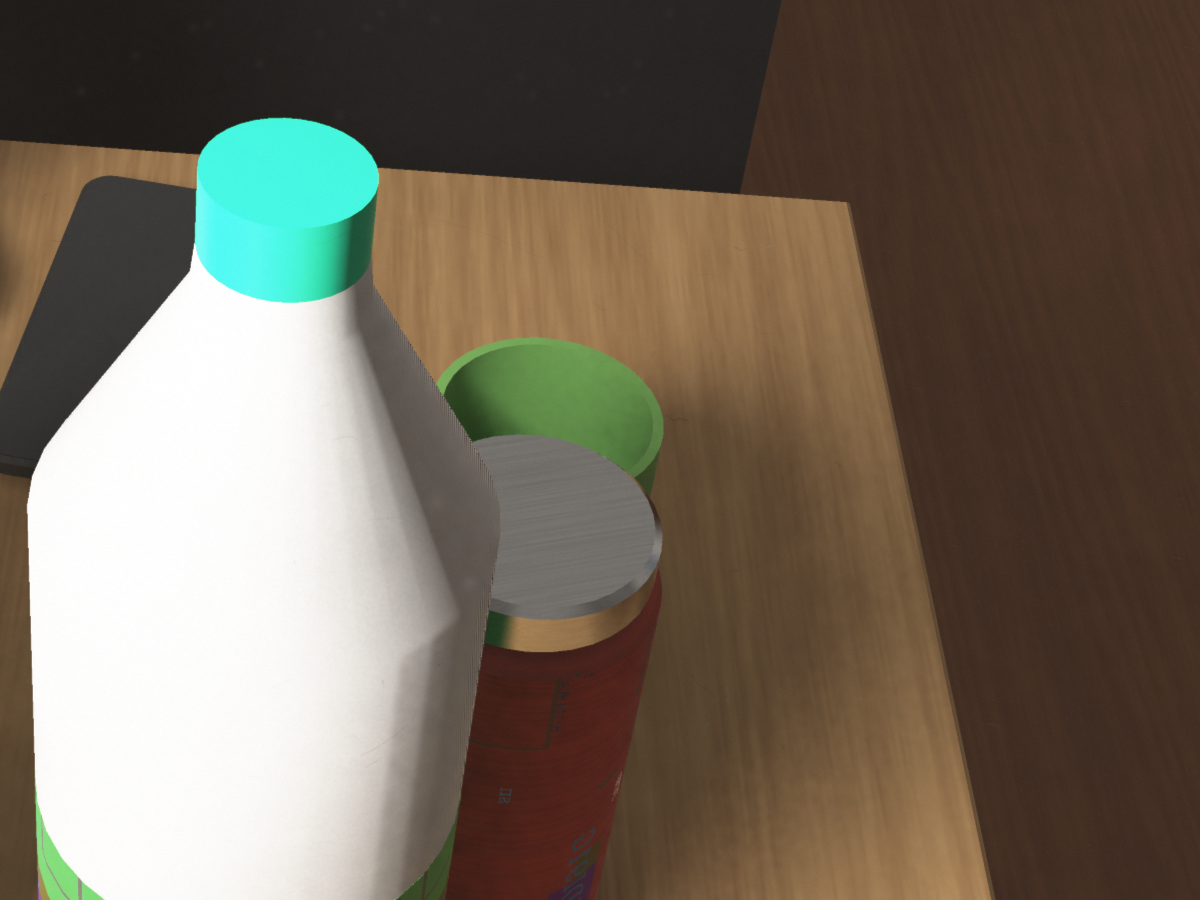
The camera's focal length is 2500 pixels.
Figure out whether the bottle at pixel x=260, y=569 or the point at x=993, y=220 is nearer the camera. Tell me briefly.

That's the bottle at pixel x=260, y=569.

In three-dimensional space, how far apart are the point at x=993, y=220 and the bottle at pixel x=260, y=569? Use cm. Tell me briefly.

Around 172.6 cm, point to point.

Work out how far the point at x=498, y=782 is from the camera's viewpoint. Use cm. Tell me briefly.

About 60.4 cm from the camera.

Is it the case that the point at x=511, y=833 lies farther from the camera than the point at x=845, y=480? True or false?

False

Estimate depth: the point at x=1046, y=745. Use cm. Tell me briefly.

Around 167.8 cm.

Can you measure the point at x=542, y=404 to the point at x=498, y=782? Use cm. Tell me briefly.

Straight line: 16.1 cm.

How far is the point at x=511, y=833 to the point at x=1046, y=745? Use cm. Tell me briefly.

roughly 111.2 cm

